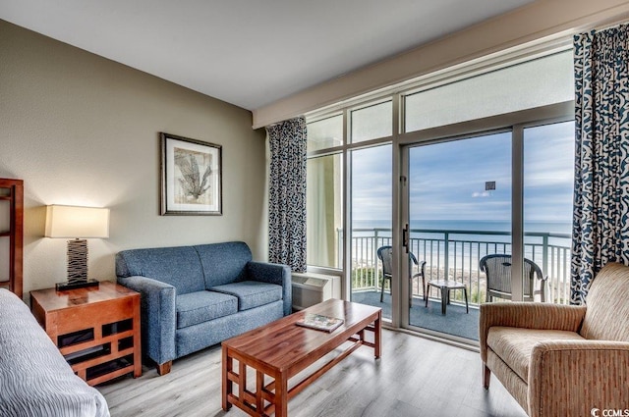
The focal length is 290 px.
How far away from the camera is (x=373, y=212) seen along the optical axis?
3391 millimetres

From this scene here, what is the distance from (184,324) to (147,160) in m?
1.71

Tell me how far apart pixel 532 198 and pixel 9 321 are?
335 cm

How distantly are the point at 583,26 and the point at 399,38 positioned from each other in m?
1.23

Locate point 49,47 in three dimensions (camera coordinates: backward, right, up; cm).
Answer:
(-243, -219, 133)

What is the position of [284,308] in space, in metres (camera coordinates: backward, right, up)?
(-3.27, -0.33, -1.11)

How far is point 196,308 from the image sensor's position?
245 centimetres

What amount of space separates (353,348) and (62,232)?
2395 mm

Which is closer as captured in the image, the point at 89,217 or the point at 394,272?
the point at 89,217

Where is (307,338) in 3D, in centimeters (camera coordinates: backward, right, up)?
(-188, -5, -83)

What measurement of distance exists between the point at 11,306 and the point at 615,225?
3.53 metres

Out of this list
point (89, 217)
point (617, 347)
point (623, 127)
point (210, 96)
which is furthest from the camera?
point (210, 96)

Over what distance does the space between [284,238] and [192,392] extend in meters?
2.12

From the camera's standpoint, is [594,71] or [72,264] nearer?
[594,71]

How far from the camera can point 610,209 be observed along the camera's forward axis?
6.41ft

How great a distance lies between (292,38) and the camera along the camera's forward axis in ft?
8.13

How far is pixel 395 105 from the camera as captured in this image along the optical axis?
10.2 feet

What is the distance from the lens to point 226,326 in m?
2.64

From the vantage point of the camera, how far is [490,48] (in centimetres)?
232

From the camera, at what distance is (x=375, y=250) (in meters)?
3.79

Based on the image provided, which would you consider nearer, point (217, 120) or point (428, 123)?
point (428, 123)

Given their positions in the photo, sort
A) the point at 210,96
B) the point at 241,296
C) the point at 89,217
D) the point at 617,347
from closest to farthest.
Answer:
the point at 617,347, the point at 89,217, the point at 241,296, the point at 210,96

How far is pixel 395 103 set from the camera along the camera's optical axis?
309cm
